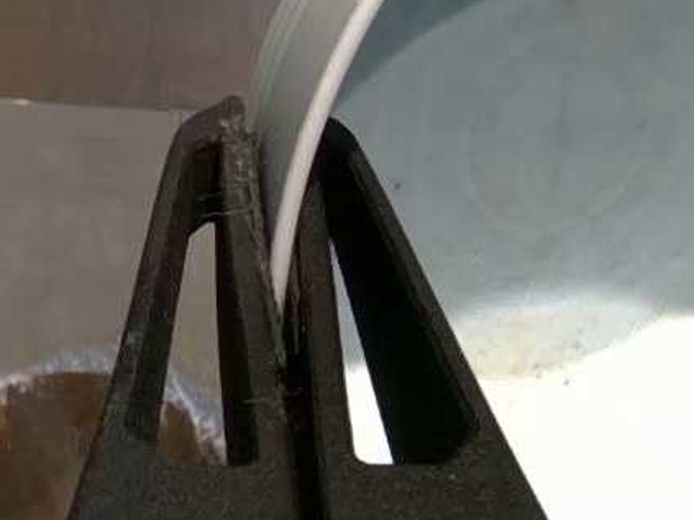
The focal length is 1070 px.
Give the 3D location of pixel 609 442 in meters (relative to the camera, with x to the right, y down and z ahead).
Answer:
(0.049, 0.035, 0.220)

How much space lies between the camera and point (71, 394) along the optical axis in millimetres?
649

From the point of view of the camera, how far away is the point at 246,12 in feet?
4.466

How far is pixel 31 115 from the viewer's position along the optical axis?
1.169m

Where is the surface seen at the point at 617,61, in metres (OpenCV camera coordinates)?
(0.050, -0.038, 0.212)

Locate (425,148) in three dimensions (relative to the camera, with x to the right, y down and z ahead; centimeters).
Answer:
(1.3, -2.1, 20.7)

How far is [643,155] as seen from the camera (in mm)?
223

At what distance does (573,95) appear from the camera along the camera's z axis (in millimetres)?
214

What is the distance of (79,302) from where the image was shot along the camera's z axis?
1.023 m

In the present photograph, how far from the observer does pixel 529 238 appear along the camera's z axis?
0.735ft

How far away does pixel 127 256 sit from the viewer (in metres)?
1.059

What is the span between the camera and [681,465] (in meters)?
0.215
